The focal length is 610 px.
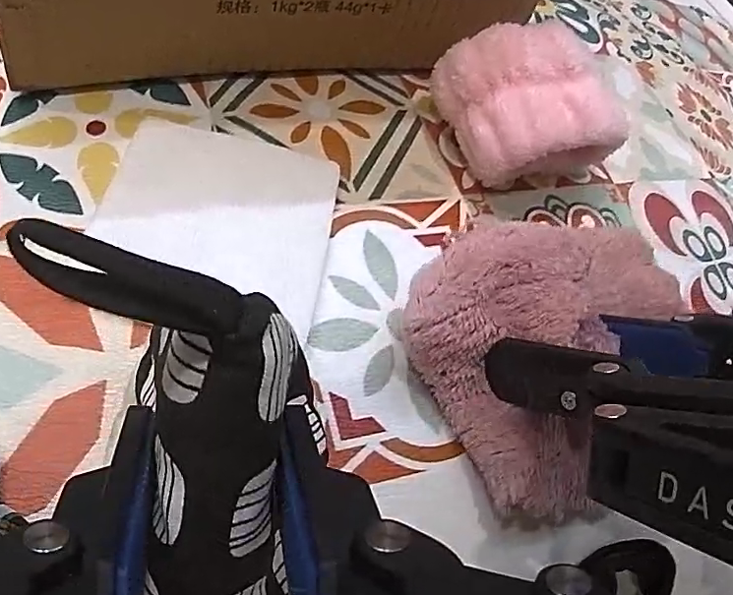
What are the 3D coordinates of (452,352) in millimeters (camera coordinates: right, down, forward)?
(26, 16, 177)

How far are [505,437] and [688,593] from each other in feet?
0.34

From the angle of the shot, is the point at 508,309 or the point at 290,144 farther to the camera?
the point at 290,144

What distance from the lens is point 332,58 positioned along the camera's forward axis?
242mm

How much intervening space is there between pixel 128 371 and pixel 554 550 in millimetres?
143

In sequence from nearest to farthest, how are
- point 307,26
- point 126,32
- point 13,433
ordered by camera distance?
point 13,433
point 126,32
point 307,26

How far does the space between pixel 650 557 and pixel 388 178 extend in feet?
0.55

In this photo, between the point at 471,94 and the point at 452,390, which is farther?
the point at 471,94

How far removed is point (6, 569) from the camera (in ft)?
0.21

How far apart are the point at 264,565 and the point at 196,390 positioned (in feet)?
0.12

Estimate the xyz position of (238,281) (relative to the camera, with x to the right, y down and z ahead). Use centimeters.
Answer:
(-4.0, -0.5, 18.6)

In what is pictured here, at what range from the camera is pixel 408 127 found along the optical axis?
249 millimetres

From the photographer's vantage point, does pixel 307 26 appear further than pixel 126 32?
Yes

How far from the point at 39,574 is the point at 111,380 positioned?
104 millimetres

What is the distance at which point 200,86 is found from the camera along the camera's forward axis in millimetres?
231

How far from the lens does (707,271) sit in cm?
26.2

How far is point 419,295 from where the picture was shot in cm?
18.8

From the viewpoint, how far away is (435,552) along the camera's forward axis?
0.259 feet

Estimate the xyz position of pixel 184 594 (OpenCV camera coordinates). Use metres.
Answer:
(-0.029, 0.053, 0.094)

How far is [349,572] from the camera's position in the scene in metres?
0.08

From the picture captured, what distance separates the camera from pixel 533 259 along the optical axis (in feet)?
0.61

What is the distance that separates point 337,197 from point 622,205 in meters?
0.14

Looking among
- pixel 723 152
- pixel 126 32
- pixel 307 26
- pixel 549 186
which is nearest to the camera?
pixel 126 32
